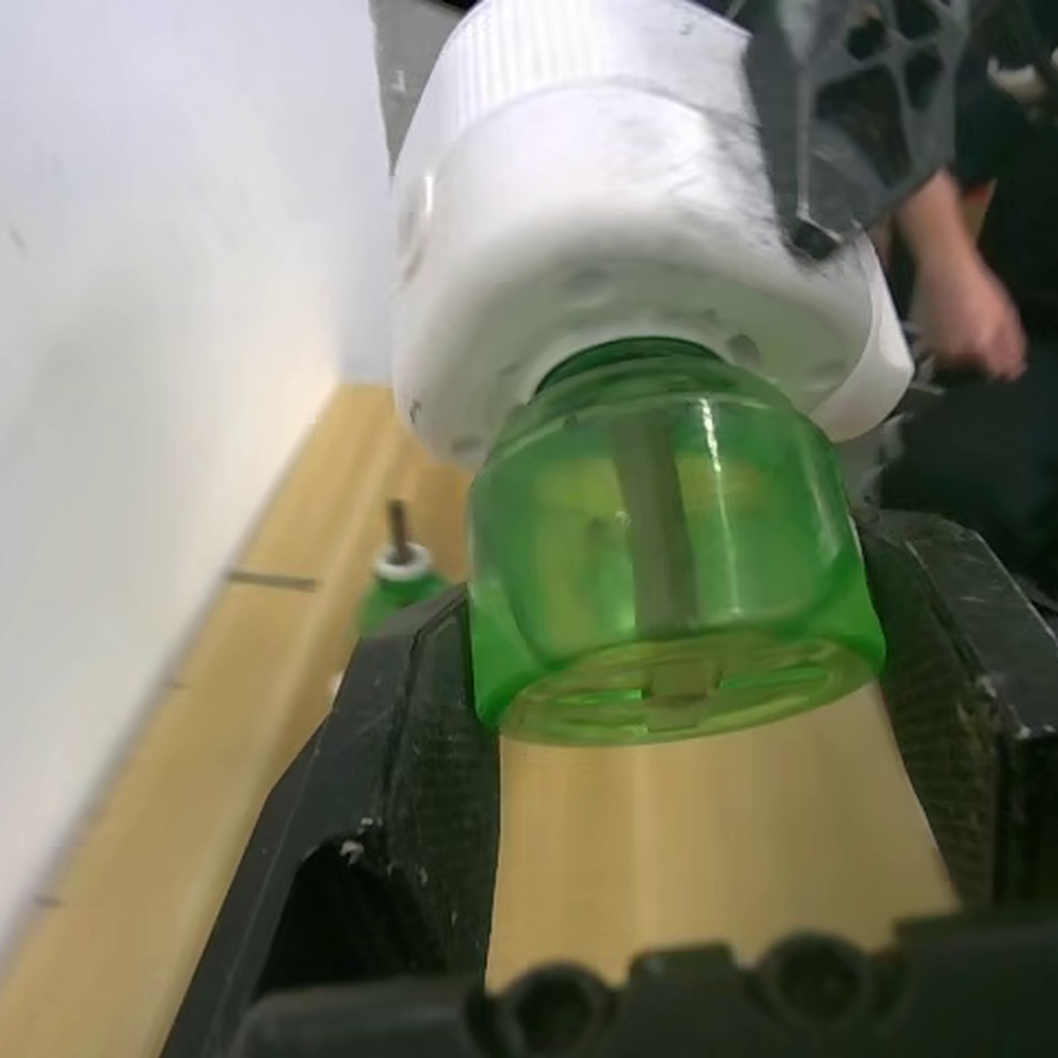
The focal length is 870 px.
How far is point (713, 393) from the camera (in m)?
0.082
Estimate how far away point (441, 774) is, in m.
0.075
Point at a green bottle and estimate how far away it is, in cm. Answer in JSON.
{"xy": [668, 583], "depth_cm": 7.5}
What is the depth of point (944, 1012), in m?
0.050
